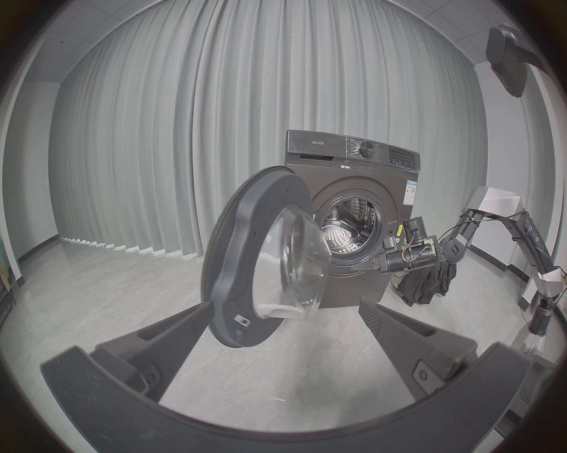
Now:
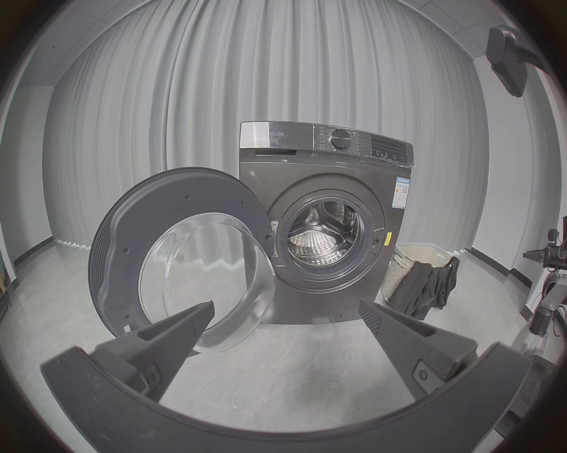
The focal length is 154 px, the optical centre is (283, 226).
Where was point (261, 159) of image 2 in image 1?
[305, 162]
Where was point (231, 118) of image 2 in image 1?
[256, 121]
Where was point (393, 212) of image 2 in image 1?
[404, 208]
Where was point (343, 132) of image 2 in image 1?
[368, 144]
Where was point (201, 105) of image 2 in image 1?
[227, 108]
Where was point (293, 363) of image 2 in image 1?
[323, 341]
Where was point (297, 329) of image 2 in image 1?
[322, 312]
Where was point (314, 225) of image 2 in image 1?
[334, 220]
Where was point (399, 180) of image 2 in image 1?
[409, 182]
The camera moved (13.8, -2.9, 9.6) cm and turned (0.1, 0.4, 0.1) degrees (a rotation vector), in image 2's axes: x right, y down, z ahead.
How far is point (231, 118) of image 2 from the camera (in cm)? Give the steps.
In image 1: (256, 121)
Lens distortion: too large to triangulate
Depth ≈ 82.2 cm
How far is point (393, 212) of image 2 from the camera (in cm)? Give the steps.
In image 1: (404, 208)
Lens distortion: too large to triangulate
Depth ≈ 48.4 cm
